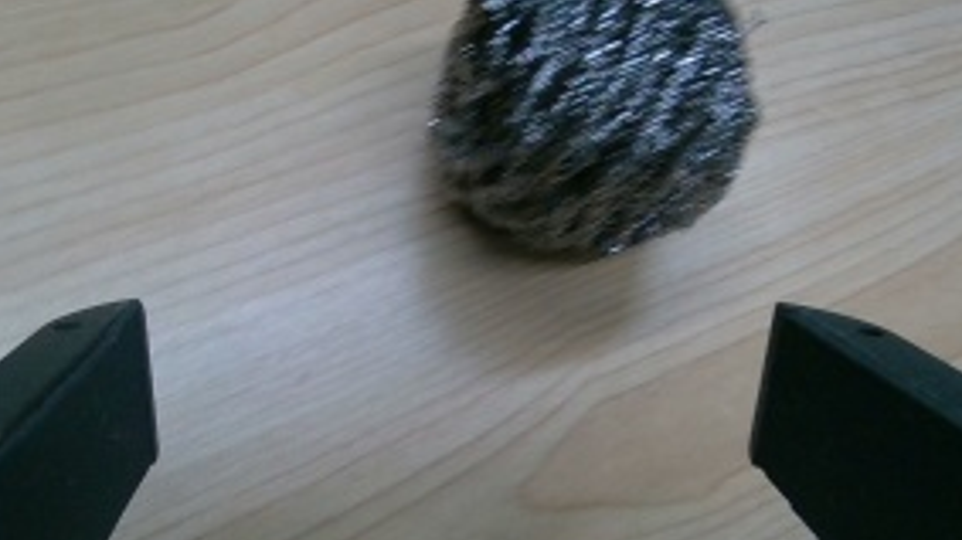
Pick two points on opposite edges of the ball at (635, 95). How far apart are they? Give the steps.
True size ≈ 5.4 cm
Edges: (463, 9), (743, 149)
Size in the image = sqrt((743 - 463)^2 + (149 - 9)^2) = 313 px
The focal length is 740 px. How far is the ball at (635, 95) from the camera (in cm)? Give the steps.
Distance from the camera = focal length * true size / size in the image = 740 * 5.4 / 313 = 12.8 cm
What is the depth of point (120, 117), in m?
0.160
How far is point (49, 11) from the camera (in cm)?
17.1
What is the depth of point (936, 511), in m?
0.070
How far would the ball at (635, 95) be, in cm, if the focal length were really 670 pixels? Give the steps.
Distance from the camera = focal length * true size / size in the image = 670 * 5.4 / 313 = 11.6 cm
